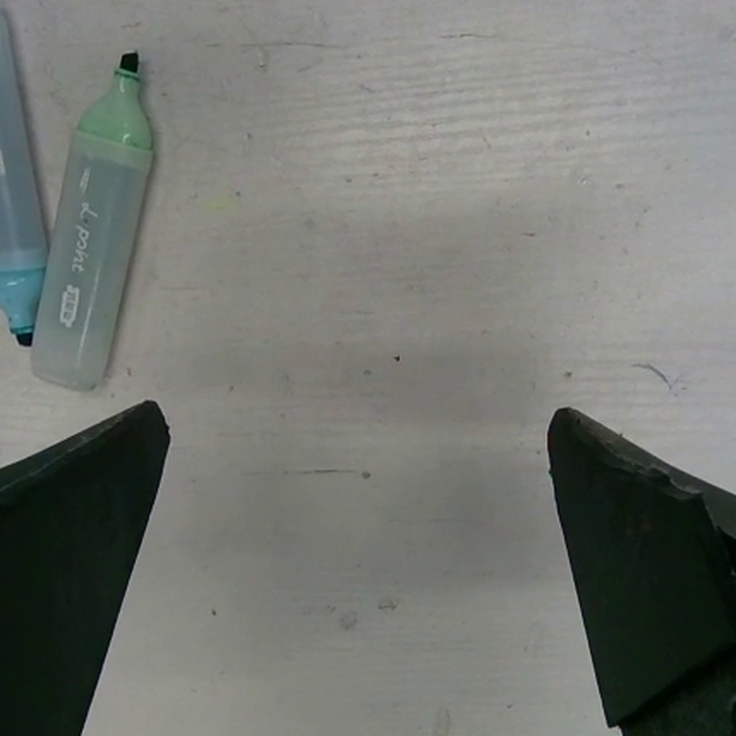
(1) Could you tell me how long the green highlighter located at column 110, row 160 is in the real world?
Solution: 4.0 in.
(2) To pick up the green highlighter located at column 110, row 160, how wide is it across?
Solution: 0.9 in.
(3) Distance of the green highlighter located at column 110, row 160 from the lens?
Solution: 7.6 in.
